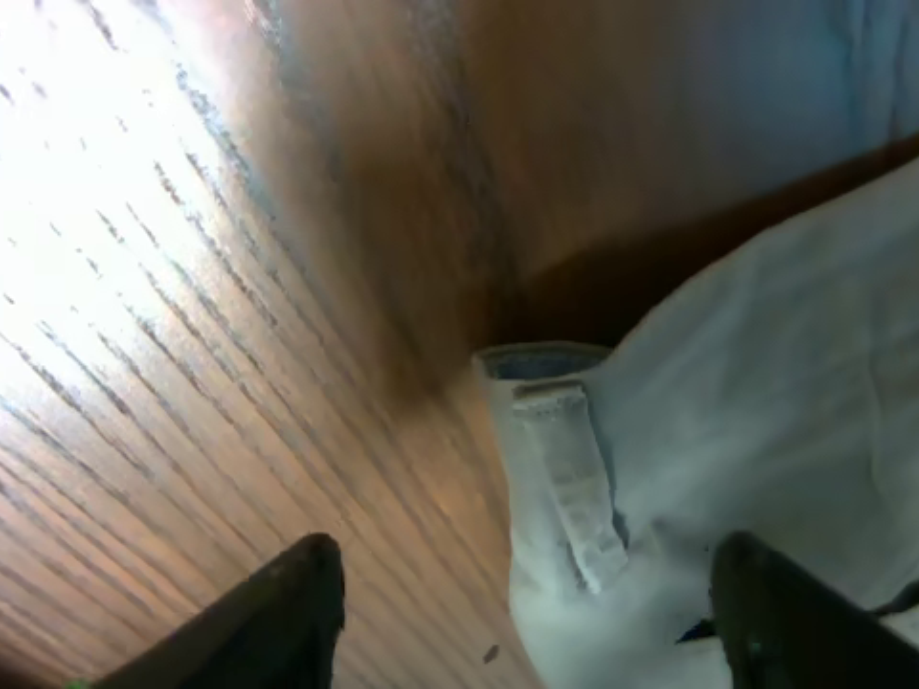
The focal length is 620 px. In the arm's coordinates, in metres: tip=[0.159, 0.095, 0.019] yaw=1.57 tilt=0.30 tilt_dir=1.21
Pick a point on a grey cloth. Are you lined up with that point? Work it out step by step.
Grey cloth: at (854, 381)
Going straight down, the gripper lands at: (476, 427)
Error right in the picture ≈ 0.081 m
Error up in the picture ≈ 0.003 m
Picture right, in the arm's axes = (cos(yaw), sin(yaw)) = (cos(1.57), sin(1.57)) = (0.001, 1.000)
Picture up, in the arm's axes = (-sin(yaw), cos(yaw)) = (-1.000, 0.001)
Move = error right · picture right + error up · picture up = 0.081 · (0.001, 1.000) + 0.003 · (-1.000, 0.001) = (-0.003, 0.081) m
Goal = tip + move = (0.159, 0.095) + (-0.003, 0.081) = (0.156, 0.176) m
Distance to move = √((-0.003)² + 0.081²) = 0.081 m
Lined up (within 0.02 m)? 0.081 ≥ 0.02, so no
